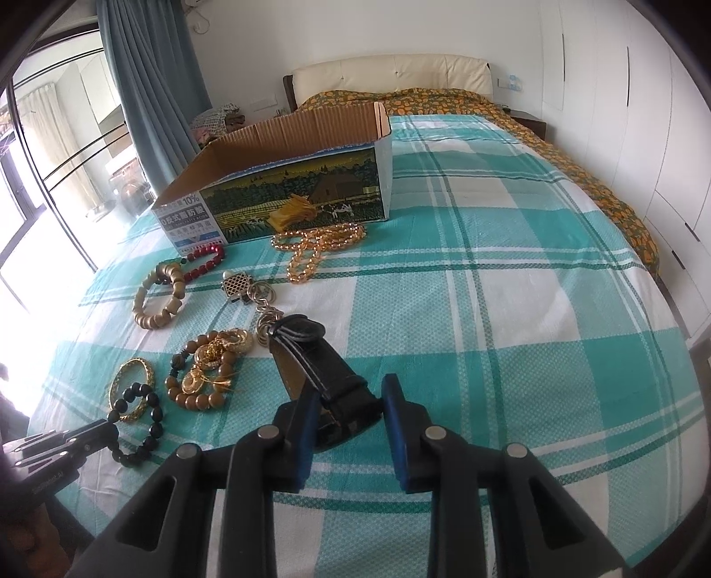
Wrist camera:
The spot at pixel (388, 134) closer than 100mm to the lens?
No
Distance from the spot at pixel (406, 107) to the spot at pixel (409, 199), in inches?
72.5in
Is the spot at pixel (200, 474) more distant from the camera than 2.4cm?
Yes
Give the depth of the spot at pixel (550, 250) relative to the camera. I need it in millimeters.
204mm
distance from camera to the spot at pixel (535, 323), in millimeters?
165mm
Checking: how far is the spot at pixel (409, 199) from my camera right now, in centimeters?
28.8cm
